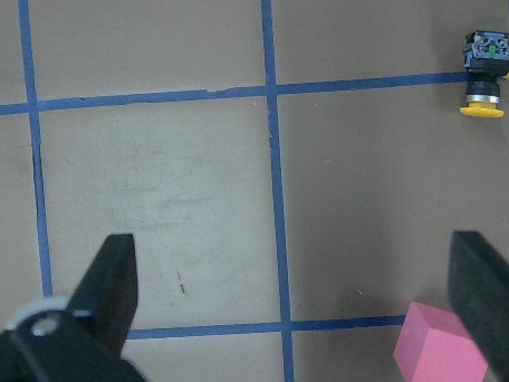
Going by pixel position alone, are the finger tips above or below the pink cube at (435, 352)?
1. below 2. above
2.

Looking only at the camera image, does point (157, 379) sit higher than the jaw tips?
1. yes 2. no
2.

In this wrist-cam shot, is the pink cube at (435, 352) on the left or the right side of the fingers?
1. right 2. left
1.

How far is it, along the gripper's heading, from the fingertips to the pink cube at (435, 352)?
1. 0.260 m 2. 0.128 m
1.

